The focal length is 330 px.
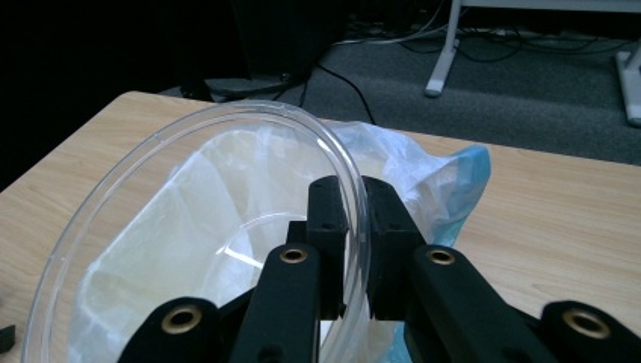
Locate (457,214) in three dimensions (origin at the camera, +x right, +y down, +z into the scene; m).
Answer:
(0.089, 0.021, 0.211)

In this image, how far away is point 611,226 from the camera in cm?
31.4

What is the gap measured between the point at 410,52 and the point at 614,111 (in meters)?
0.918

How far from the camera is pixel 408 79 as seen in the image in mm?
1593

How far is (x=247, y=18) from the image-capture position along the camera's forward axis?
53.77 inches

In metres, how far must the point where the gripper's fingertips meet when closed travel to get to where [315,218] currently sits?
0.033

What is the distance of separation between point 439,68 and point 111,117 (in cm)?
141.6

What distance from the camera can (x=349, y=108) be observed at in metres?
1.507

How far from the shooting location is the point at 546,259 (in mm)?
302

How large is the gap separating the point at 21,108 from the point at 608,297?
1.141 metres

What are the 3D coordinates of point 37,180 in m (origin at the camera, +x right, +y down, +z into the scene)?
(-0.413, -0.001, 0.476)

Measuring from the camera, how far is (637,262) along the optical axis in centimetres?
29.0

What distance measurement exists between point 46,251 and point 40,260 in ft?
0.038

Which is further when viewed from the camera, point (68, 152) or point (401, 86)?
point (401, 86)

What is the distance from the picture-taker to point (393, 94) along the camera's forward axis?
1535mm

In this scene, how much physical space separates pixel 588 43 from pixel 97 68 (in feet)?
6.855

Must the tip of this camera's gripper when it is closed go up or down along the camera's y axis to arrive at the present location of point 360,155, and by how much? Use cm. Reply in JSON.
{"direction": "up", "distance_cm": 2.4}

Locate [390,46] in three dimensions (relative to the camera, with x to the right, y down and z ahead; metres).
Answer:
(0.391, -0.746, 1.810)

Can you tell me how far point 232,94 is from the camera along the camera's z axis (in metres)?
1.549

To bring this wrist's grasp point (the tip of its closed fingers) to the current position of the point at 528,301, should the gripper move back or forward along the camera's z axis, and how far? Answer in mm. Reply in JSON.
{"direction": "forward", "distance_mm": 168}

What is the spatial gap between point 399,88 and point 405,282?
1.592 m

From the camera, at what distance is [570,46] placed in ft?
5.252

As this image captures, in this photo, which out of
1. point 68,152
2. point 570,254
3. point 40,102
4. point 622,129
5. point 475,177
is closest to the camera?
point 475,177

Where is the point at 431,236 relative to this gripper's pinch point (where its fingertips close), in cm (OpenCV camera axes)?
(6.7, 3.1, 11.1)

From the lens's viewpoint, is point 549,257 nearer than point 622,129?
Yes

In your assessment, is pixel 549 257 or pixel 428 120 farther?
pixel 428 120

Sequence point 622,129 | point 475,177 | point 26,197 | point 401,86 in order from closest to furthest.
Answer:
point 475,177, point 26,197, point 622,129, point 401,86
